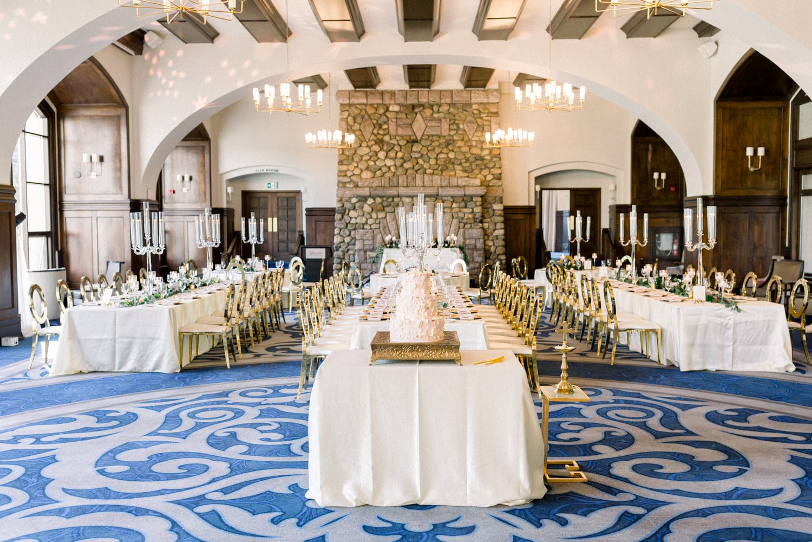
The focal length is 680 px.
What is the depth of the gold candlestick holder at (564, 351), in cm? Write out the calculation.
Endpoints: (564, 321), (564, 394)
True size: about 37.5 cm
Apparent size = 394 - 321 = 73 px
Depth = focal length * true size / apparent size = 680 * 37.5 / 73 = 349.3 cm
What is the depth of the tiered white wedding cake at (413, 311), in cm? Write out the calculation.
Endpoints: (417, 271), (417, 342)
True size: about 36.5 cm
Apparent size = 342 - 271 = 71 px
Depth = focal length * true size / apparent size = 680 * 36.5 / 71 = 349.6 cm
